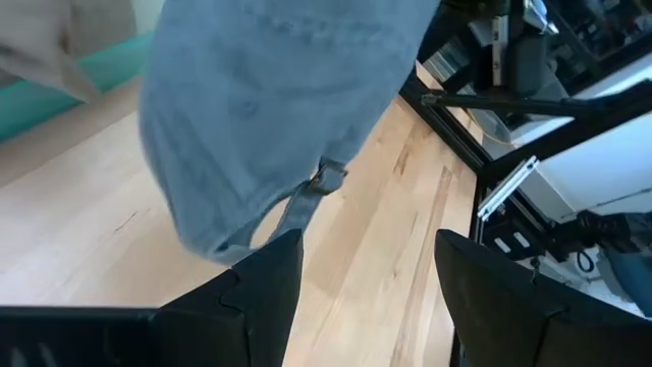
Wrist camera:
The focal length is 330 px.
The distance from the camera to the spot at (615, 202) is 305.8cm.
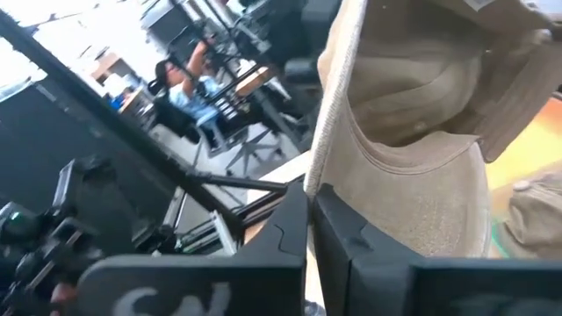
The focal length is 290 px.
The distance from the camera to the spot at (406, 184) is 15.9cm.
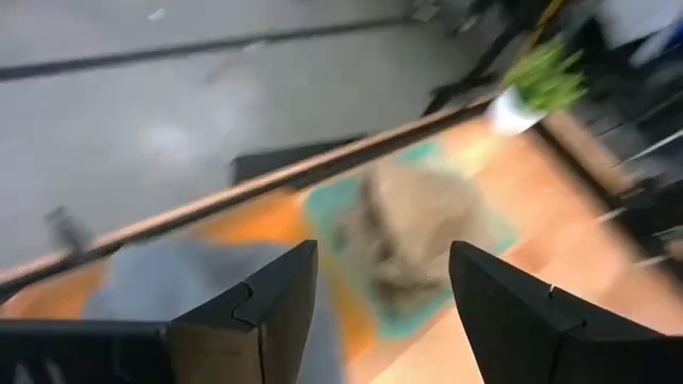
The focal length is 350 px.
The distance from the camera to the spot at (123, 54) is 158.7cm.
